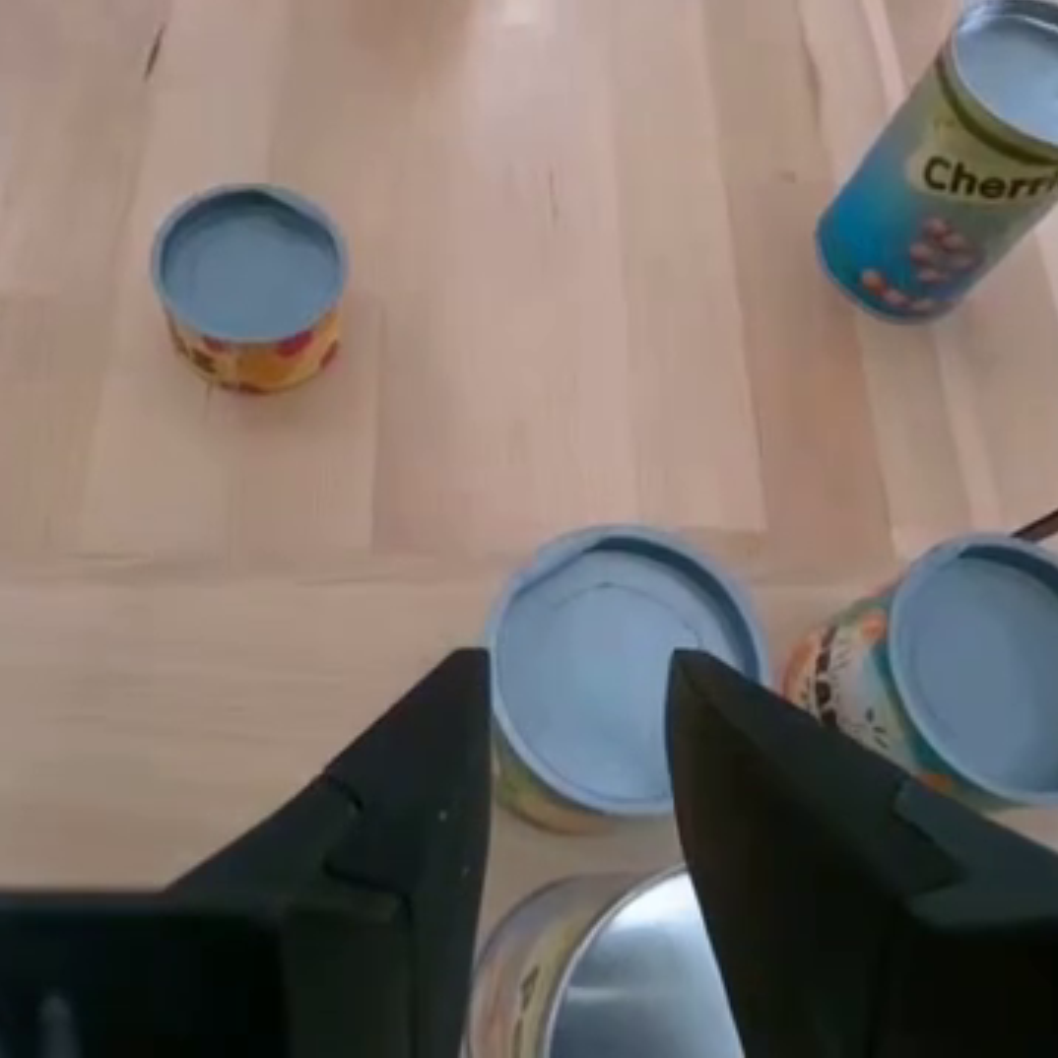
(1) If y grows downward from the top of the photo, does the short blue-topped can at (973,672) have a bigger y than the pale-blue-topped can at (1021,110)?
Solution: yes
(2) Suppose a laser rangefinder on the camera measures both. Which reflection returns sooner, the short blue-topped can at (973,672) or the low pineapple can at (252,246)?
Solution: the short blue-topped can
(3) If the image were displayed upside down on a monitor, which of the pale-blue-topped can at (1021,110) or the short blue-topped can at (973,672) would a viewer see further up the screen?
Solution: the short blue-topped can
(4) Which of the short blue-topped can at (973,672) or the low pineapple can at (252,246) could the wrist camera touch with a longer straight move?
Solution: the low pineapple can
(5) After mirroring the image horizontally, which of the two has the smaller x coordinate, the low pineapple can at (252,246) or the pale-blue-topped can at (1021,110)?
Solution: the pale-blue-topped can
